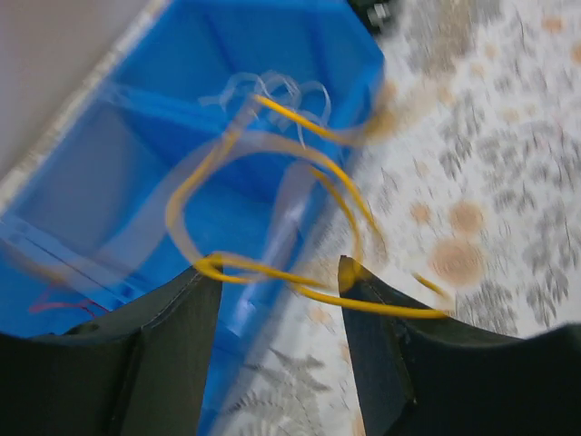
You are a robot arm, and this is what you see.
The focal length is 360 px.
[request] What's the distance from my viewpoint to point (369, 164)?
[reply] 362 mm
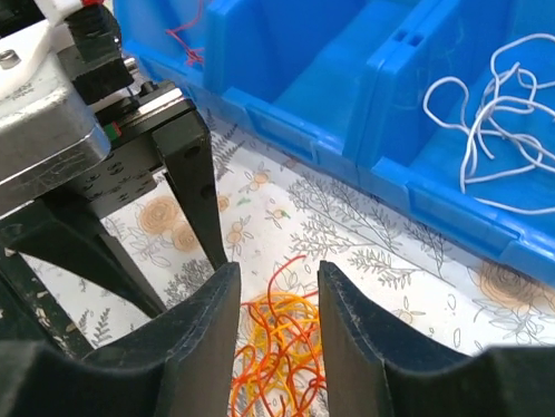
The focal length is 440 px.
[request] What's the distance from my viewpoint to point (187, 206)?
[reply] 210 mm
